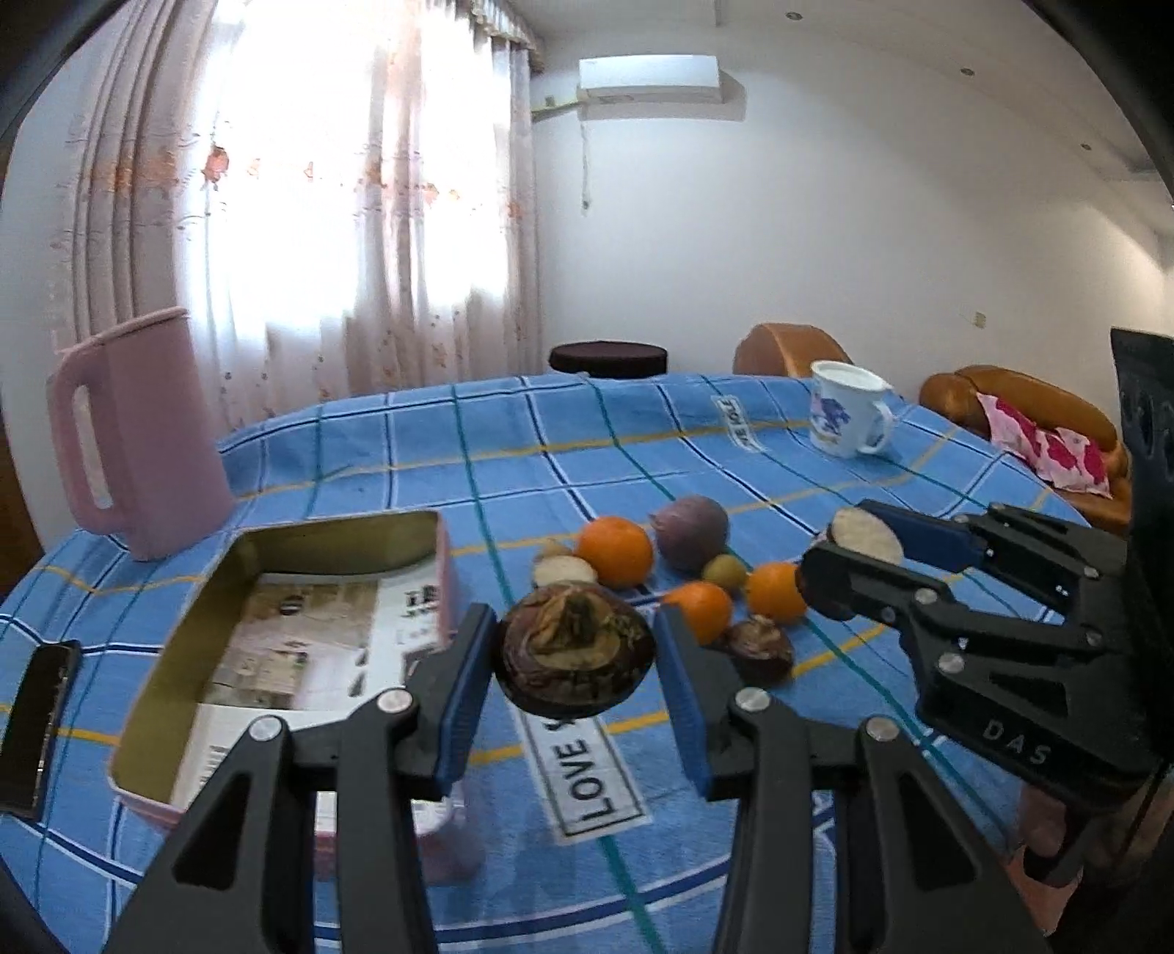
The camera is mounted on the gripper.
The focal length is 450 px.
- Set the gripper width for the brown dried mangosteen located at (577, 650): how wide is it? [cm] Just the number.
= 3.7
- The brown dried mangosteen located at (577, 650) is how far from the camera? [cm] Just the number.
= 10.4
